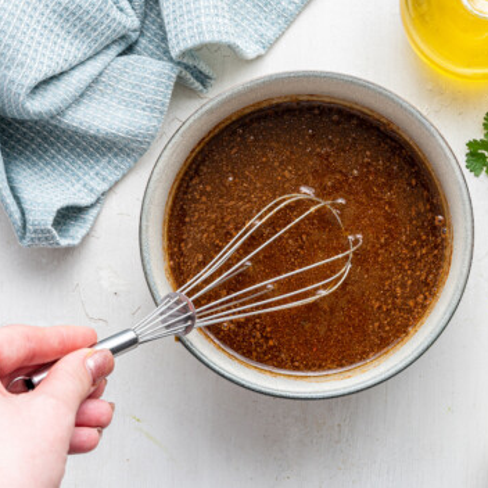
**Question:** 9 centimetres of clearance, enough for the white bowl at [362, 100]?
**Answer:** nope

**Question:** Can I get the width of the bowl rim at [463, 201]? No need to be exact. Write numbers in words.
**Answer:** fifteen centimetres

**Question:** how far apart the bowl rim at [463, 201] and the whisk at [219, 273]
No need to be exact. Write numbers in words.
**Answer:** twelve centimetres

**Question:** If I'm looking through this camera, how far away is the white bowl at [362, 100]? No need to be exact. Write numbers in words.
**Answer:** fifty-two centimetres

